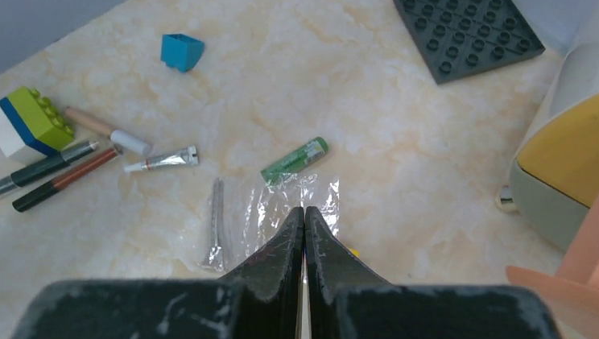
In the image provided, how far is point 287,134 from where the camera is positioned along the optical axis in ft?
1.181

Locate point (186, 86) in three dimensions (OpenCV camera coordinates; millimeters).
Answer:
(-124, -91, 387)

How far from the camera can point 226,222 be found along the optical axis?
33.1 cm

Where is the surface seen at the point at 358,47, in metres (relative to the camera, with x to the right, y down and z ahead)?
(0.068, -0.140, 0.394)

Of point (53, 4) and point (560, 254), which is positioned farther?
point (53, 4)

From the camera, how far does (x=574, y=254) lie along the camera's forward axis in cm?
13.8

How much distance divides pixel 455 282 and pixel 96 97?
41.1cm

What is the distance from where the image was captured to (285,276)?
0.078m

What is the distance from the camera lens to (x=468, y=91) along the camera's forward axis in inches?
14.41

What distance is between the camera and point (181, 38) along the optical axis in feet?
1.277

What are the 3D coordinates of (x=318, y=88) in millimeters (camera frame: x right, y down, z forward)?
(21, -87, 377)

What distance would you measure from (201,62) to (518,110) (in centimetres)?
35.0

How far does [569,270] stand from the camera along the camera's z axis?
5.30 inches

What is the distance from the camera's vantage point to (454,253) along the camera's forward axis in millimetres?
309

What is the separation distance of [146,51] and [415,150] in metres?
0.321

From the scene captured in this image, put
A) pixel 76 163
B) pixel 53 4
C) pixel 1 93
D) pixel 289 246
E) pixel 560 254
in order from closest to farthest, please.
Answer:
1. pixel 289 246
2. pixel 560 254
3. pixel 76 163
4. pixel 1 93
5. pixel 53 4

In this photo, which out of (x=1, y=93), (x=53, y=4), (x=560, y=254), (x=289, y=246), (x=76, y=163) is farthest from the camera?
(x=53, y=4)

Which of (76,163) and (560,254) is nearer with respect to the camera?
(560,254)

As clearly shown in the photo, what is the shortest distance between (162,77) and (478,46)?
35.4 cm

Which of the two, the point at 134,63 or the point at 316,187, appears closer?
the point at 316,187

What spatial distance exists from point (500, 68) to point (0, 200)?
0.537 m

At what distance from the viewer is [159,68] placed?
397mm

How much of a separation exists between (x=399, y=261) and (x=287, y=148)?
0.153 metres
